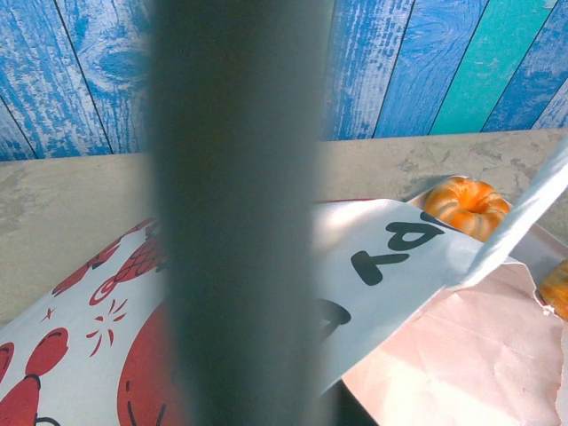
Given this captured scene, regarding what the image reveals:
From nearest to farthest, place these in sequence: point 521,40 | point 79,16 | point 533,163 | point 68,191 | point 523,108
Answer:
point 79,16 < point 68,191 < point 521,40 < point 533,163 < point 523,108

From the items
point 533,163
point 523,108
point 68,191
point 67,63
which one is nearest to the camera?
point 67,63

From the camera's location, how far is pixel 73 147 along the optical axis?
1.500 feet

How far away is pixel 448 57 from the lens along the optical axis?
45.6 cm

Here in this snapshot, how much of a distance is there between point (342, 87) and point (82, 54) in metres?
0.311

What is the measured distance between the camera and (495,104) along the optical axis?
20.83 inches

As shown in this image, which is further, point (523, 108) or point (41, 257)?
point (523, 108)

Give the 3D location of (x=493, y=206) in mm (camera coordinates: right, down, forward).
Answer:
(229, -8, 380)

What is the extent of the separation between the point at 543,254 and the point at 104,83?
55.0 centimetres

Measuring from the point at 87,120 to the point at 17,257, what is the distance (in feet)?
0.603

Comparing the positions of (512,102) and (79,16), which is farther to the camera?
(512,102)

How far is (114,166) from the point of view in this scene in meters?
0.440

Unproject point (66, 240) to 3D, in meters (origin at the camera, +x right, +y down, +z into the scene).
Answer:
(-0.236, 0.030, 0.369)

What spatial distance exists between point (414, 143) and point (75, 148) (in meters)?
0.477

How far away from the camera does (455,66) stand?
0.467 m

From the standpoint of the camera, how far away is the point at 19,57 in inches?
14.41

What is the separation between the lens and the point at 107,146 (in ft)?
1.532

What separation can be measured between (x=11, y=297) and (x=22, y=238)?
0.070m

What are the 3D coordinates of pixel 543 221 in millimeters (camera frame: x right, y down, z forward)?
(328, 10, 436)

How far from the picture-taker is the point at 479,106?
52.5 centimetres

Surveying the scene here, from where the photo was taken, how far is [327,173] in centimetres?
46.1

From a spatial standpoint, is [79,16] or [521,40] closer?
[79,16]

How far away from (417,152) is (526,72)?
19.4cm
